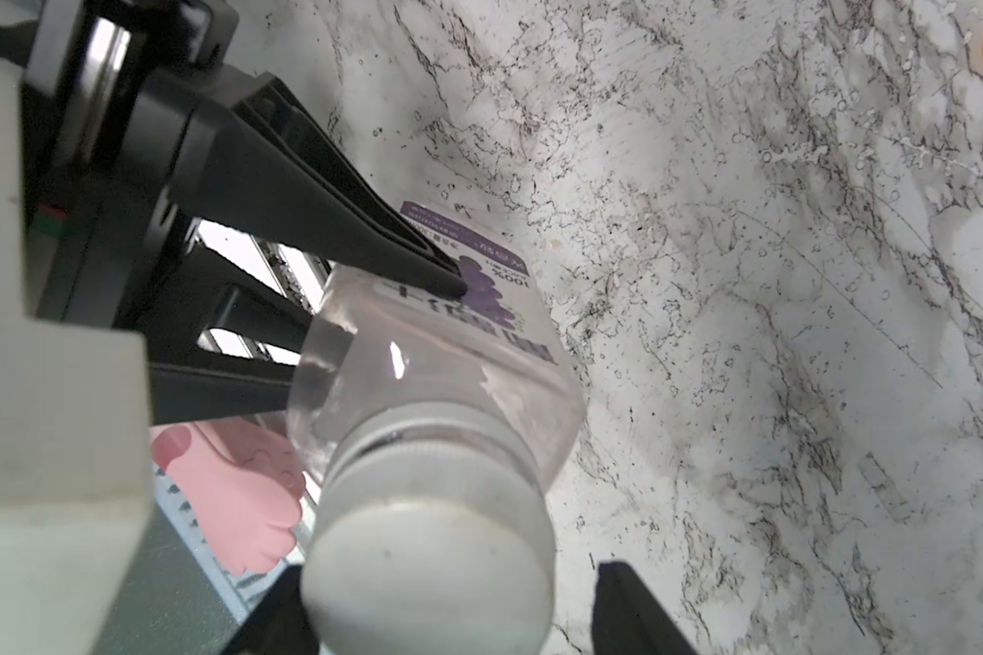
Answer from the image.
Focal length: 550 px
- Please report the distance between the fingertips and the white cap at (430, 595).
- 1.5 centimeters
